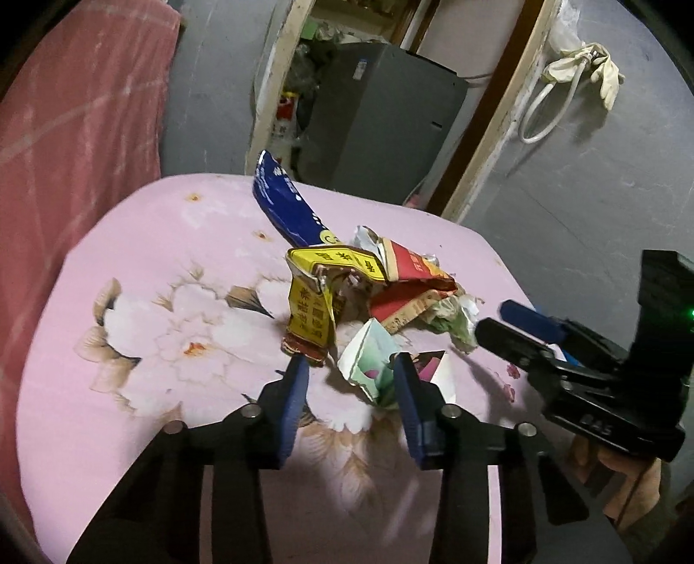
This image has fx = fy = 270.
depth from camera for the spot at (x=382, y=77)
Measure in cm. I'd estimate 73.8 cm.
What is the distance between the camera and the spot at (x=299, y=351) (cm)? 12.9 cm.
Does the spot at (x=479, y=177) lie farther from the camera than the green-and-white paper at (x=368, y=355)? yes
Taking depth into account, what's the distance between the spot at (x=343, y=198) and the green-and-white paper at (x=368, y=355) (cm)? The distance is about 21.4 cm.
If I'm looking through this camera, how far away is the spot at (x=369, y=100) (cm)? 80.8 cm, roughly.
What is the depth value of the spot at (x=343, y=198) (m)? Around 0.288 m.
